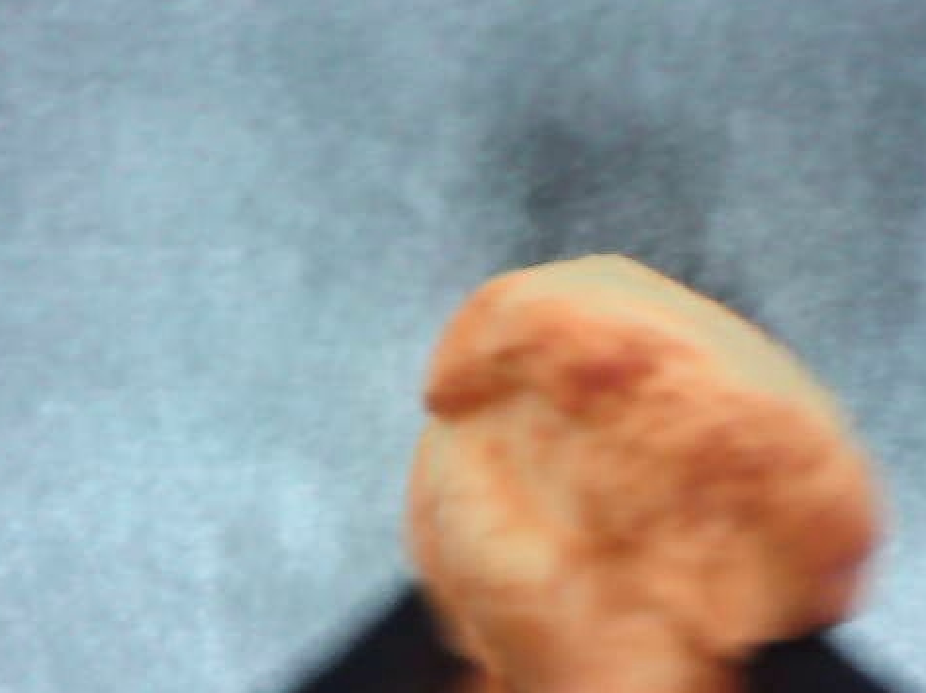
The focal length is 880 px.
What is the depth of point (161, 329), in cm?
13.5
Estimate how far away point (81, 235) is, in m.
0.132
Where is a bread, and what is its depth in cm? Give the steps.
Position in the image: (645, 506)
Edges: (430, 367), (788, 637)
Size in pixels = sqrt((788 - 430)^2 + (637 - 367)^2) = 448 px
True size ≈ 4.8 cm
Depth = focal length * true size / size in pixels = 880 * 4.8 / 448 = 9.4 cm
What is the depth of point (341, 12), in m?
0.116
